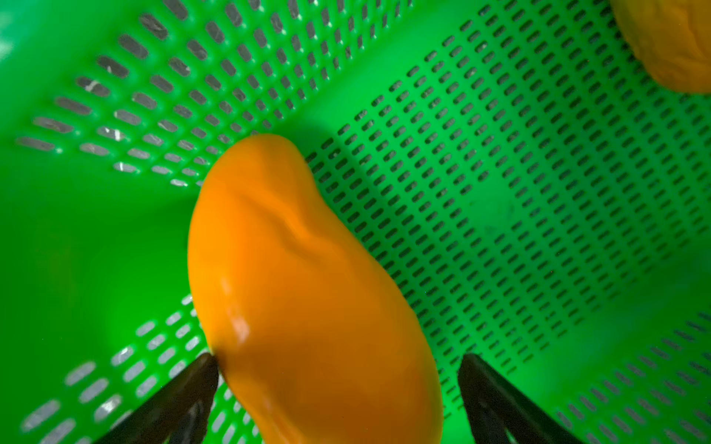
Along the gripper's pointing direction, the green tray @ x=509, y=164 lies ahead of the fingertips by 81 mm.
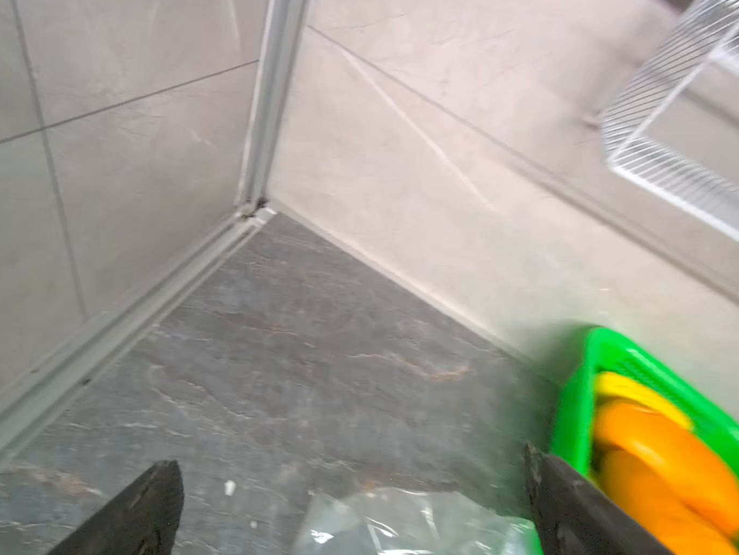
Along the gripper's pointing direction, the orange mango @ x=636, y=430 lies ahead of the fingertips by 203 mm.
